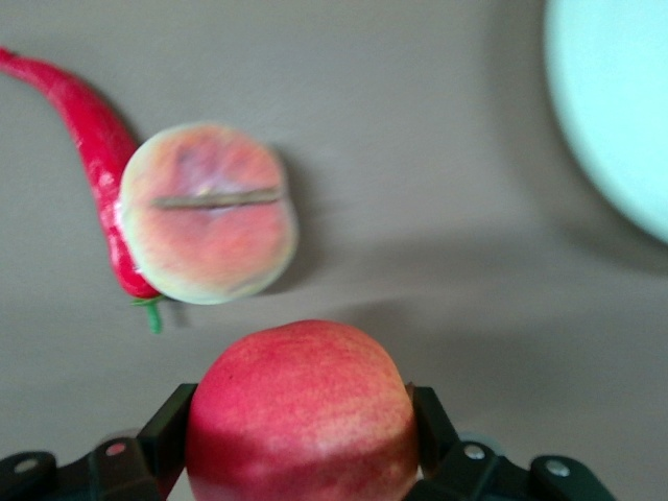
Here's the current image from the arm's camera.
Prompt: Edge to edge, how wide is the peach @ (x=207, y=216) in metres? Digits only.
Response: 0.070

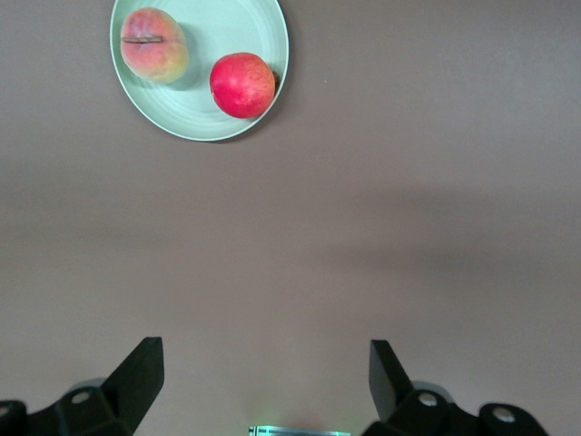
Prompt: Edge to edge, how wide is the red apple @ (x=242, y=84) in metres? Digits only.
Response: 0.079

